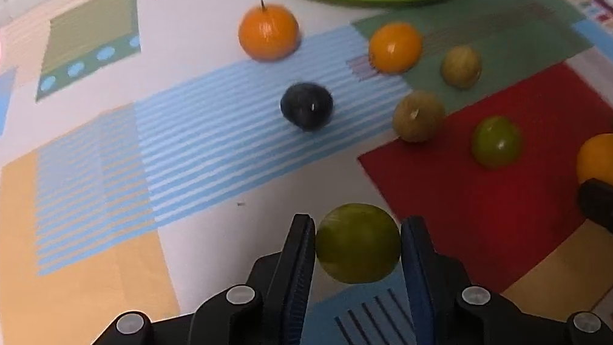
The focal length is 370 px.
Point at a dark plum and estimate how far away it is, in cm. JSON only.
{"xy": [306, 106], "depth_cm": 19.2}
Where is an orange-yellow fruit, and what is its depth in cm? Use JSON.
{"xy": [605, 160], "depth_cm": 14.3}
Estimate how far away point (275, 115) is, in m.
0.214
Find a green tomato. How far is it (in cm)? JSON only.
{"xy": [496, 141], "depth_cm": 18.0}
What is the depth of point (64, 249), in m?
0.151
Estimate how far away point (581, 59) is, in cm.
26.2
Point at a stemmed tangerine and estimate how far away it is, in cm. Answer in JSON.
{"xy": [269, 32], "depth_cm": 22.3}
